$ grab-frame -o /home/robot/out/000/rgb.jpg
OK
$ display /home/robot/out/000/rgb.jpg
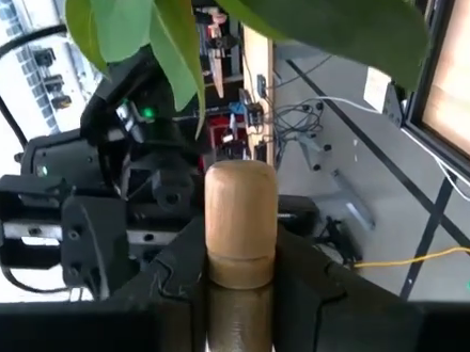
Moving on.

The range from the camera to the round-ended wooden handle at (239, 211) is 7.5 centimeters.
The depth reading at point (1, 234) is 18.0 centimeters.
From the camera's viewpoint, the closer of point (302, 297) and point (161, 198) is point (302, 297).
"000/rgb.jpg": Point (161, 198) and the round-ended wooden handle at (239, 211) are 12.3 centimeters apart.
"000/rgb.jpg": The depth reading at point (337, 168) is 308.8 centimeters.
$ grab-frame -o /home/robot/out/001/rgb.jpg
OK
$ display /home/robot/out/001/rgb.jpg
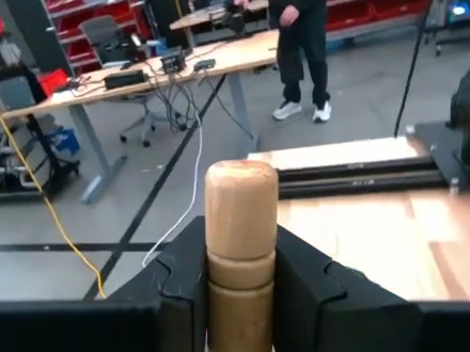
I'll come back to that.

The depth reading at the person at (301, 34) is 229.2 centimeters.
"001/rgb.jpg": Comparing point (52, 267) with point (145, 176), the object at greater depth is point (145, 176).
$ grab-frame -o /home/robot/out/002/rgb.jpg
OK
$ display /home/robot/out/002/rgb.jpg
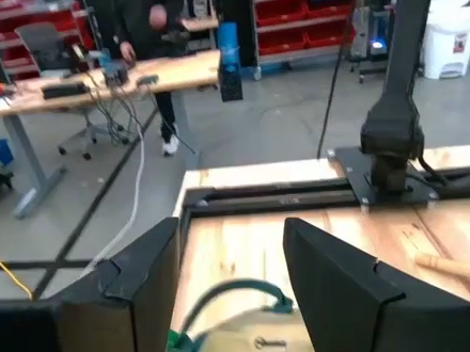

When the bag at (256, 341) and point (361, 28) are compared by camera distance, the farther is point (361, 28).
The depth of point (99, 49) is 434.3 centimeters.
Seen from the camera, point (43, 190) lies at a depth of 251.6 centimeters.
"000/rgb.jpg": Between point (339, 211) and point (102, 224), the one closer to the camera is point (102, 224).
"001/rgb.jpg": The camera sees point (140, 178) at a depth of 262.3 centimeters.
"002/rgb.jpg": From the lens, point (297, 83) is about 404.0 centimeters away.
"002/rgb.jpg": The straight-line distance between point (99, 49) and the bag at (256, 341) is 476.8 centimeters.
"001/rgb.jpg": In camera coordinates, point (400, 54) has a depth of 370.3 centimeters.
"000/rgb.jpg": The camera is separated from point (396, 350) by 4.1 centimeters.
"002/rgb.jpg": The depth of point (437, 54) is 345.9 centimeters.
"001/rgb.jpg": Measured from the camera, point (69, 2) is 423.6 centimeters away.
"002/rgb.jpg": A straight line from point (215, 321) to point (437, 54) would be 382.9 centimeters long.
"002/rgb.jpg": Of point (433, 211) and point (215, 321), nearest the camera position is point (215, 321).
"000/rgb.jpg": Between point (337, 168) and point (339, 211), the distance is 38.2 centimeters.
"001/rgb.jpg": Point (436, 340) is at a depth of 3.8 centimeters.
